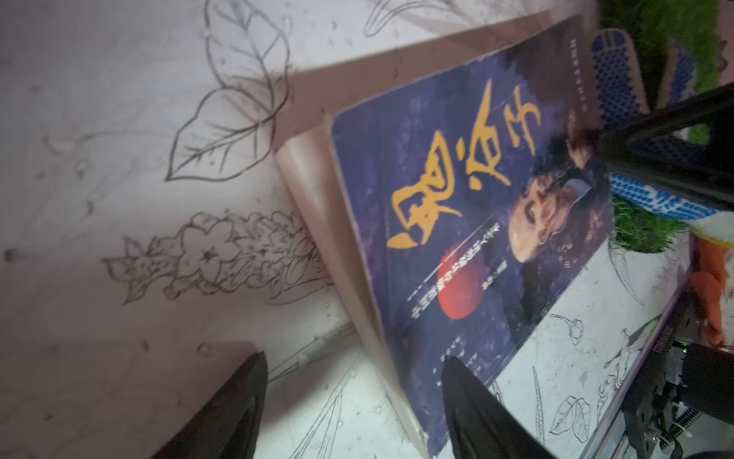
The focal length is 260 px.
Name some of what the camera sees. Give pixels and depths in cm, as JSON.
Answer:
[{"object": "cover", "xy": [456, 238], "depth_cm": 11.3}]

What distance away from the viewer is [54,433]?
0.07 metres

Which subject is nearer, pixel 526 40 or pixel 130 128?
pixel 130 128

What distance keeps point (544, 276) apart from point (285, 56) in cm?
18.1

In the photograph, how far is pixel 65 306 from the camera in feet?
0.24

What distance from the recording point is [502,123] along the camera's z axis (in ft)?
0.42

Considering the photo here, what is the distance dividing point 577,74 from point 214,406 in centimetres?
24.3

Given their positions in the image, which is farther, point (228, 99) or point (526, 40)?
point (526, 40)

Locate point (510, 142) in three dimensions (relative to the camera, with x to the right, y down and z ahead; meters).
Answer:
(0.081, -0.040, 0.132)

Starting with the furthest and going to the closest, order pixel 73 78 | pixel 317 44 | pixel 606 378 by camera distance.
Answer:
pixel 606 378, pixel 317 44, pixel 73 78

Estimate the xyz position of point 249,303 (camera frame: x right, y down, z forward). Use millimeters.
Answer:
(-38, 27, 95)

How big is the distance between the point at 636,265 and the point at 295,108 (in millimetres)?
355

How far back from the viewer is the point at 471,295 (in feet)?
0.41

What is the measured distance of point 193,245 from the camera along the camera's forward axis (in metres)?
0.09

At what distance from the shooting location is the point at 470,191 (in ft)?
0.38

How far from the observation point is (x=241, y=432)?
0.08m

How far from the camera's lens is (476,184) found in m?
0.12

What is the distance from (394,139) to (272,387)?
9.8 cm
